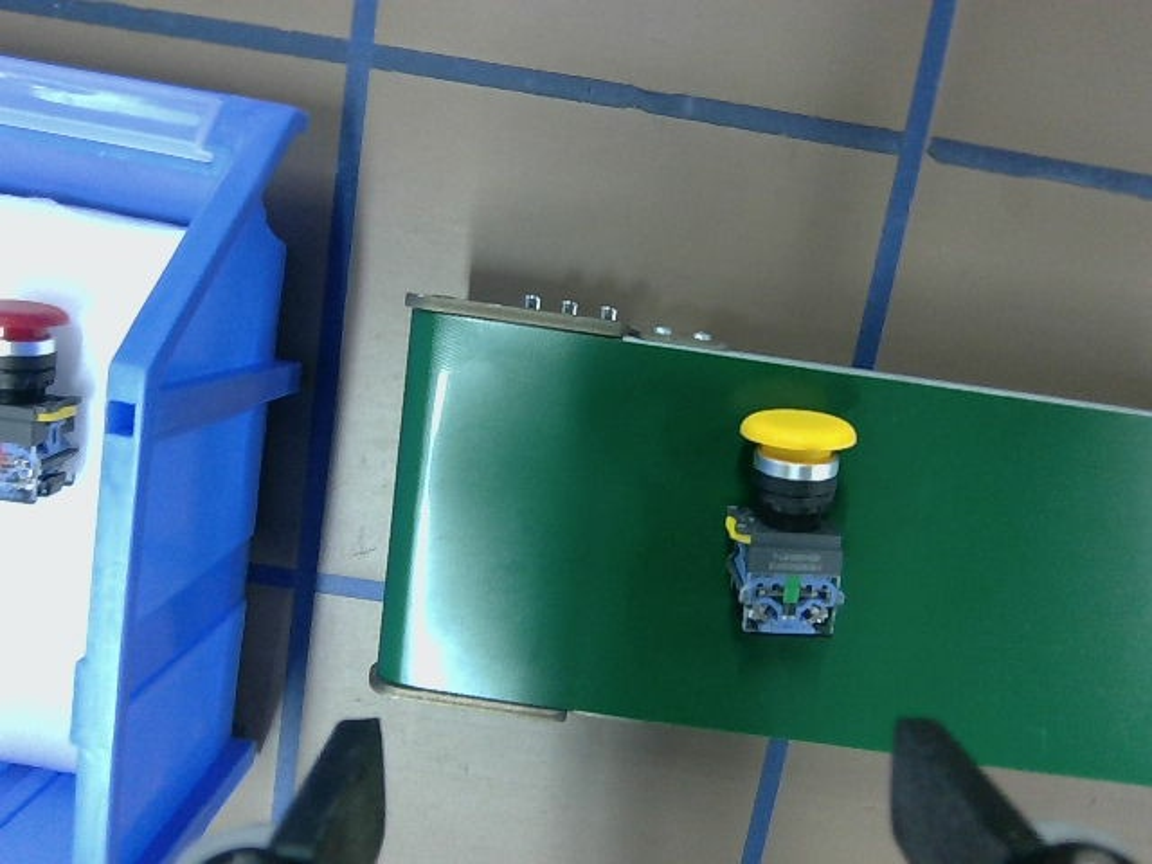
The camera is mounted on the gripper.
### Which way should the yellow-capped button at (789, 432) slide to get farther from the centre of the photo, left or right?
right

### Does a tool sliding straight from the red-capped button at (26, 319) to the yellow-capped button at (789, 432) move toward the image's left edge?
no

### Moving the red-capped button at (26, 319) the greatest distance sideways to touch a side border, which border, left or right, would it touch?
right

